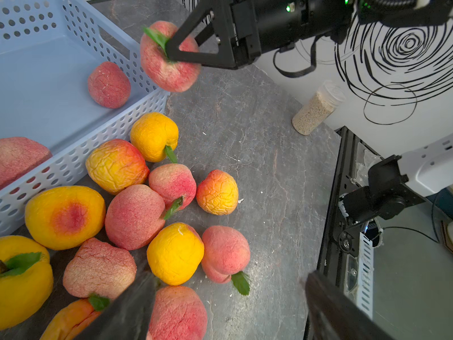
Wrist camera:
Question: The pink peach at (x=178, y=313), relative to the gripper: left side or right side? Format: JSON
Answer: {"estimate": "left"}

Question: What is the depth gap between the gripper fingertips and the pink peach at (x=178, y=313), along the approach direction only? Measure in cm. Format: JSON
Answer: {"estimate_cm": 4.8}

